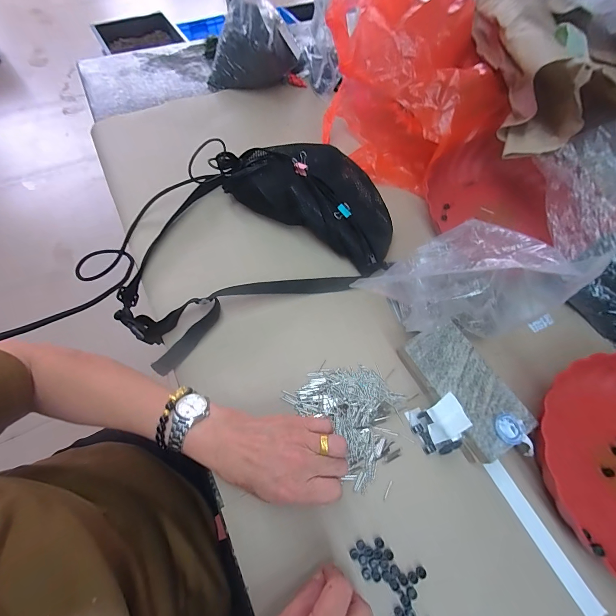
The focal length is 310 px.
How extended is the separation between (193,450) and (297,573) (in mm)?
156

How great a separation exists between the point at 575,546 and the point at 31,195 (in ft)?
6.70

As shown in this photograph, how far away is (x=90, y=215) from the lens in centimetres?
148.2

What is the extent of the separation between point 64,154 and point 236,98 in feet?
4.49

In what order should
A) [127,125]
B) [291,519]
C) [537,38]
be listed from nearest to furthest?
[291,519]
[537,38]
[127,125]

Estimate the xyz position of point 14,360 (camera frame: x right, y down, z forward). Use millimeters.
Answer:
(-268, 48, 281)

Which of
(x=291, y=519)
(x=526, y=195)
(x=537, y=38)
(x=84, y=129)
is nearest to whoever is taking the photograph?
(x=291, y=519)

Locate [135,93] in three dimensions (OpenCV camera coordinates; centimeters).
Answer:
(-35.1, -43.7, 62.5)

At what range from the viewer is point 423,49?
425mm

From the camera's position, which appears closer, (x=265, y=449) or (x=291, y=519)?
(x=265, y=449)

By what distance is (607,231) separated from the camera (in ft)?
1.26

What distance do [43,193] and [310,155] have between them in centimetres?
158.6

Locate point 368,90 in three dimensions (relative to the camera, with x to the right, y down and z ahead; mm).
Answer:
(113, -407, 574)

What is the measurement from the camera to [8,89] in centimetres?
170.5

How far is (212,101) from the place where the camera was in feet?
2.08

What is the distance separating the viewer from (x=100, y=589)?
20.7 centimetres

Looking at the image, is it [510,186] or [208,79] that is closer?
[510,186]

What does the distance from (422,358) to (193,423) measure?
0.26 metres

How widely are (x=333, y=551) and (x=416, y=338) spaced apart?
24.2 cm

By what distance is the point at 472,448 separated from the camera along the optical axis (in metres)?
0.33

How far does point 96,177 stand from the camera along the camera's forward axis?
1.45 metres

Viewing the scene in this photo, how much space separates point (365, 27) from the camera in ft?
1.43

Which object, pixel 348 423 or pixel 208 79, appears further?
pixel 208 79
